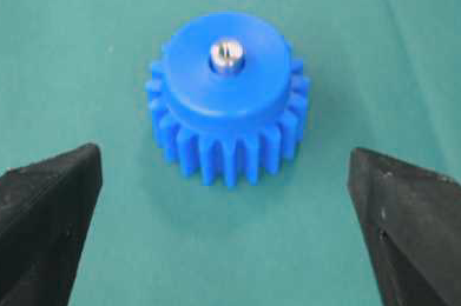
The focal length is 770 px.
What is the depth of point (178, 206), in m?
0.309
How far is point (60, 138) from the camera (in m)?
0.326
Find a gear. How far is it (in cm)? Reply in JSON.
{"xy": [225, 88], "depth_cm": 28.4}
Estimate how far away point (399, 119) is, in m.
0.327
